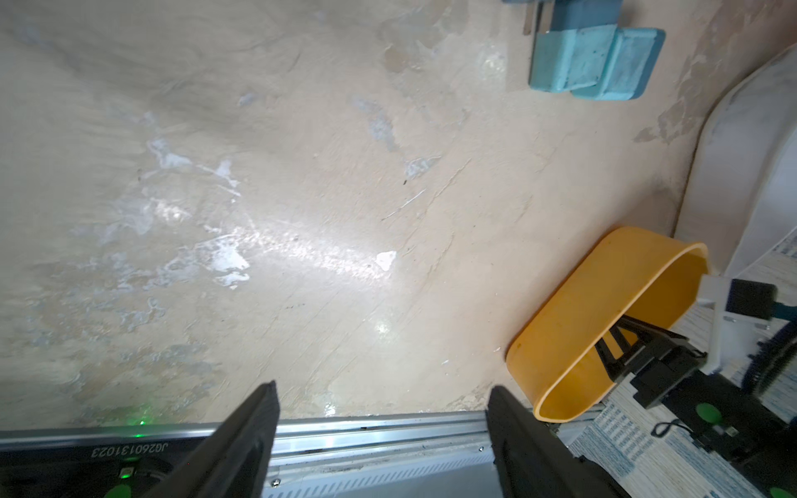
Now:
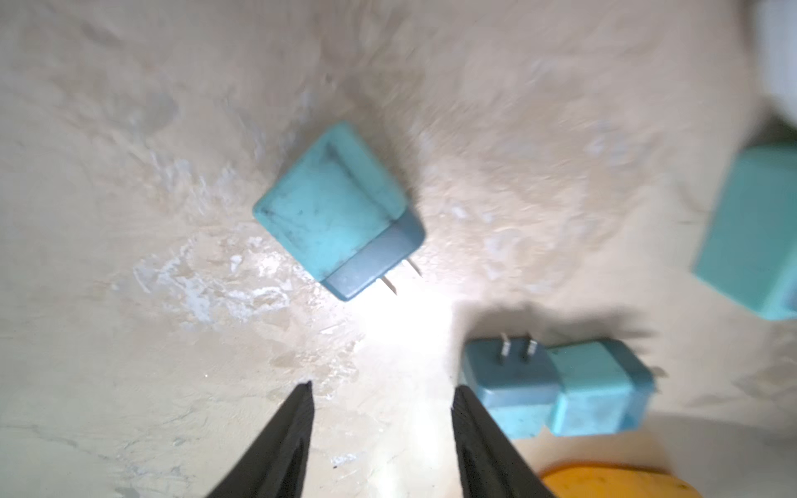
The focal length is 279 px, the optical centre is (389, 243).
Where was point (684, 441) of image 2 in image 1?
[629, 179]
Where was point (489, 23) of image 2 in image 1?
out of view
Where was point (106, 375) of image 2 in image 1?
out of view
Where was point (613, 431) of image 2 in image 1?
[635, 95]
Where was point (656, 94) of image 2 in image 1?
out of view
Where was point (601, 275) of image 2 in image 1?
out of view
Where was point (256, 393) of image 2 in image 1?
[364, 22]
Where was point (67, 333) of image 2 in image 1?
out of view
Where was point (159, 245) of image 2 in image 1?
out of view
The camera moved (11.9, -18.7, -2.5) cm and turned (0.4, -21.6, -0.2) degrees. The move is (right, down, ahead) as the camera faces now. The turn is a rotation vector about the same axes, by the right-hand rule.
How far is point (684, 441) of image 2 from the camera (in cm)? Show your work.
In image 1: (629, 179)
Lens distortion: small, but non-square pixels can throw off triangulation
Depth by eye ≈ 19.6 cm
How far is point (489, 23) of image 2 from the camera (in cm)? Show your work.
In image 1: out of view, so can't triangulate
Depth by eye ≈ 9.1 cm
